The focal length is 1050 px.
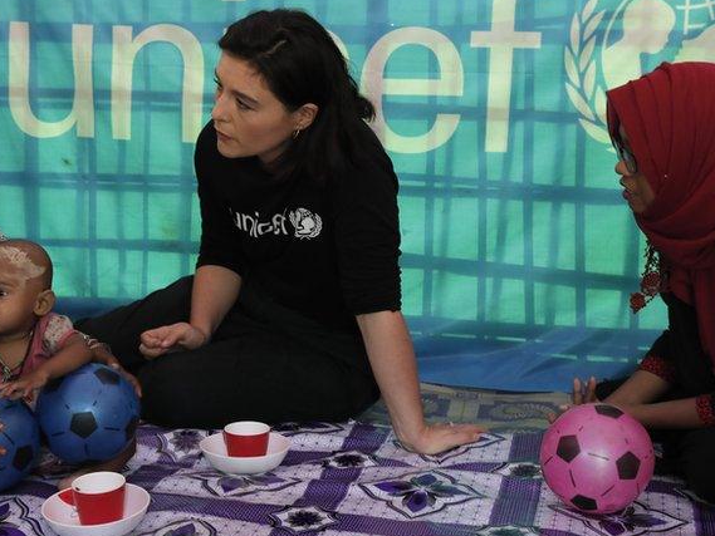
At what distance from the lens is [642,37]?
11.8 feet

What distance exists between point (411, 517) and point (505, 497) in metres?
0.26

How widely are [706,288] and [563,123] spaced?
4.28ft

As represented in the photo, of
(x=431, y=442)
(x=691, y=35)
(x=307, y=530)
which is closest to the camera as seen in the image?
(x=307, y=530)

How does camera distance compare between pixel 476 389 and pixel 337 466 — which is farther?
pixel 476 389

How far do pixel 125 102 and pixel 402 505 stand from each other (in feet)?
7.10

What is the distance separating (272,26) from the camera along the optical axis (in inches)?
105

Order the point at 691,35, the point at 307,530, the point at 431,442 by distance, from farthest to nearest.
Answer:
the point at 691,35 → the point at 431,442 → the point at 307,530

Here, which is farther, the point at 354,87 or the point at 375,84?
the point at 375,84

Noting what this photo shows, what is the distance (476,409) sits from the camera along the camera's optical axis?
340 centimetres

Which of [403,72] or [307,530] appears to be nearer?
[307,530]

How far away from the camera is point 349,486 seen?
2585mm

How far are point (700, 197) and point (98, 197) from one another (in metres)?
2.44

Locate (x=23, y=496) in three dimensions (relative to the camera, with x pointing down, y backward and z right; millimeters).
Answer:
(552, -2484, -806)

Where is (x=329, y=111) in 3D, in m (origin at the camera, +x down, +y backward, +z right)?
(-0.42, -2.79, -0.07)

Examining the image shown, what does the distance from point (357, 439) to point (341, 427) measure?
113 millimetres

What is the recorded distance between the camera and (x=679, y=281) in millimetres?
2602

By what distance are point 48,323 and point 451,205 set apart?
1665mm

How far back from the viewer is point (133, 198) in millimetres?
4052

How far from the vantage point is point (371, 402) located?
3.22 m

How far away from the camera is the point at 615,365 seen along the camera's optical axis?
3.75 meters

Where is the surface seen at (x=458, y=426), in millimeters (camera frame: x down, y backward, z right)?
(439, -2899, 278)

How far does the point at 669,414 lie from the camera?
2.62m
